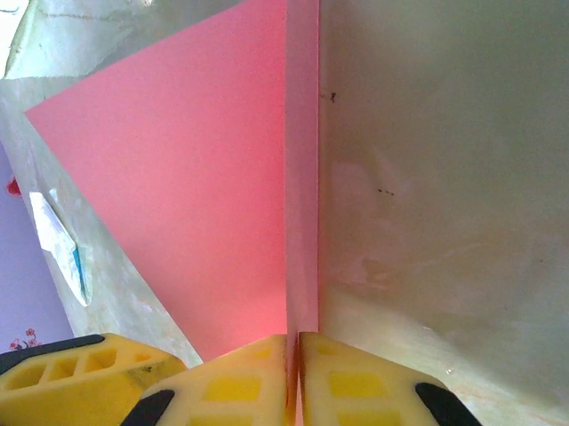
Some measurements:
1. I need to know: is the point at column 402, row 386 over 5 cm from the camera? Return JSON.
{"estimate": true}
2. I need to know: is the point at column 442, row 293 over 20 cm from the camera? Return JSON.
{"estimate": false}
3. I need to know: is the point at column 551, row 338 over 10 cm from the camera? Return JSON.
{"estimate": false}
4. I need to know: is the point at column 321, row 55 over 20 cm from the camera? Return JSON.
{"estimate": false}
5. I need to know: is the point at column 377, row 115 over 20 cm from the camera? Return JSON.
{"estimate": false}
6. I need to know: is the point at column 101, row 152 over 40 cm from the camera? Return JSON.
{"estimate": false}
